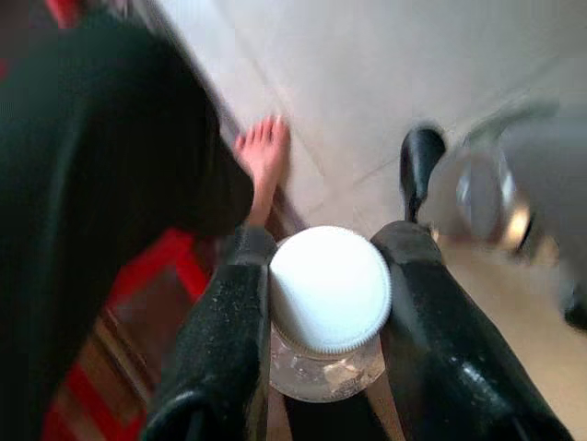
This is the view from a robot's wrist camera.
[request] Range to the tiled floor at (386, 82)? (in cm) Answer in a sentence. If something is missing from the image, reply "none".
[reply] The distance from the camera to the tiled floor at (386, 82) is 59.0 centimeters.
[request] Point to a white lid, then give the depth in cm. If something is missing from the image, reply "none".
[reply] (329, 290), 7.7 centimeters
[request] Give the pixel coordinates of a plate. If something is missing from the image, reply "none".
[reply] none
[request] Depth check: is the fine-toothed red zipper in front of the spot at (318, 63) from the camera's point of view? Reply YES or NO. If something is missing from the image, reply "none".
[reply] none
